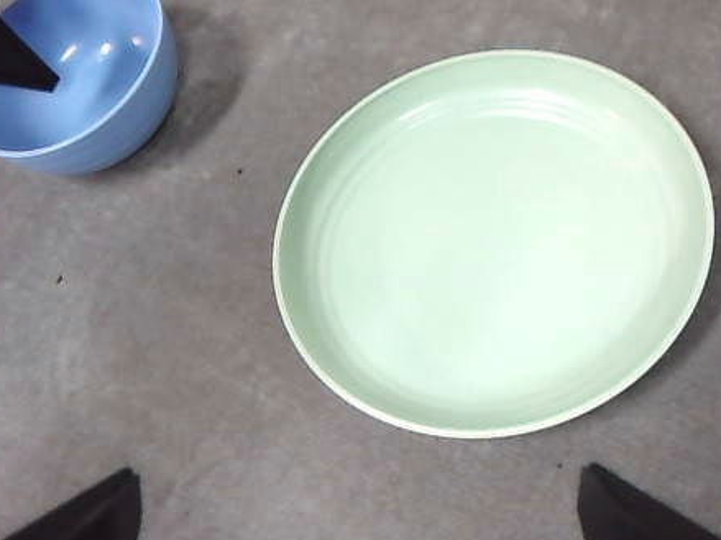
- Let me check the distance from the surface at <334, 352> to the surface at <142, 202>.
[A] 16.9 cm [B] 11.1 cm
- A
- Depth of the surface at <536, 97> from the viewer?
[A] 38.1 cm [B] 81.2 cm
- A
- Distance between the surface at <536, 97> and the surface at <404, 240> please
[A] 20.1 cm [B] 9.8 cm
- B
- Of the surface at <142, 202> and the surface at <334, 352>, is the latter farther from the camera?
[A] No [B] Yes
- A
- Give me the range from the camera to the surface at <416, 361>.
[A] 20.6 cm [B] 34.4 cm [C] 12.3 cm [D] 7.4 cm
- B
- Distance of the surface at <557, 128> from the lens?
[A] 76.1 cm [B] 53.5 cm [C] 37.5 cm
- C
